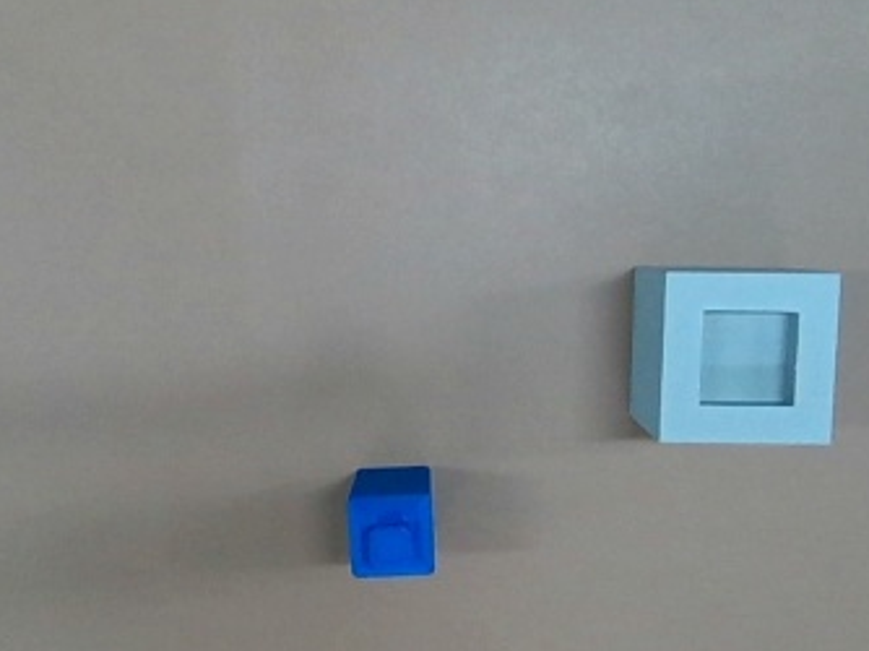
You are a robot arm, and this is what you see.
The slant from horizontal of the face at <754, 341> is 3°.
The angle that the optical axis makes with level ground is 84°.
